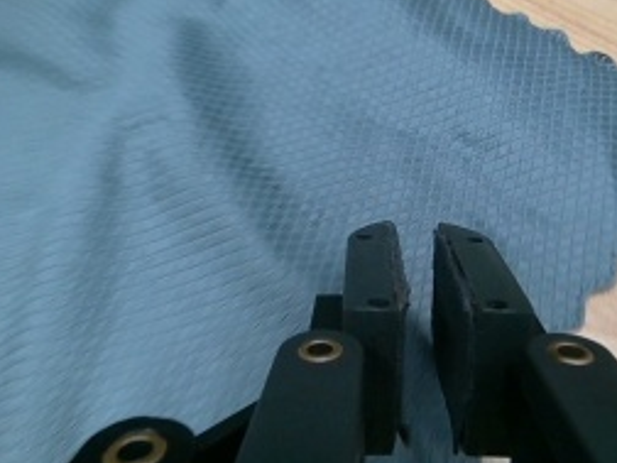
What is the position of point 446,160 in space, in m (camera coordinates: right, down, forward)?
(0.036, -0.018, 0.135)

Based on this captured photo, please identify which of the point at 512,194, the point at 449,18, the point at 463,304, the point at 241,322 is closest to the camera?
the point at 463,304

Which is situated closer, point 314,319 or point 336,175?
point 314,319

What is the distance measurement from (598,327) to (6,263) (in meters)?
0.12

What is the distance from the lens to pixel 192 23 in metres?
0.17

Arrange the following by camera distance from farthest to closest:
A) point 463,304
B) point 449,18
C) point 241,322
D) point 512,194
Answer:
1. point 449,18
2. point 512,194
3. point 241,322
4. point 463,304

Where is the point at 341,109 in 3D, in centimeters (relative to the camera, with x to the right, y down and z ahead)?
(0.9, -3.3, 14.6)

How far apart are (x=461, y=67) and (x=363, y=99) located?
31mm

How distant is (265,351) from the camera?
0.314ft

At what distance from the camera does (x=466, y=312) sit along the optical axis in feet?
0.25

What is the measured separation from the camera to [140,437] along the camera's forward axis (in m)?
0.06

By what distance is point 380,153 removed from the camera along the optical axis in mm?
137

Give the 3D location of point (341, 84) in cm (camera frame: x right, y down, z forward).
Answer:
(1.0, -4.1, 15.0)

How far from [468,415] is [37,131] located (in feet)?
0.38

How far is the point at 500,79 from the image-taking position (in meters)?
0.15

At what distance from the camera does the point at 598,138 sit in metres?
0.14

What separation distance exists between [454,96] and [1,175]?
112 mm

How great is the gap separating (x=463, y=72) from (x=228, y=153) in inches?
2.87

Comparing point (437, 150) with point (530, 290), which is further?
point (437, 150)

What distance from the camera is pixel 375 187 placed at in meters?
0.12

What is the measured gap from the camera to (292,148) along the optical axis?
0.460ft

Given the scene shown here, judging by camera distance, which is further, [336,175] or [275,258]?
[336,175]

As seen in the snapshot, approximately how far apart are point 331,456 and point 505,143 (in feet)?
0.35
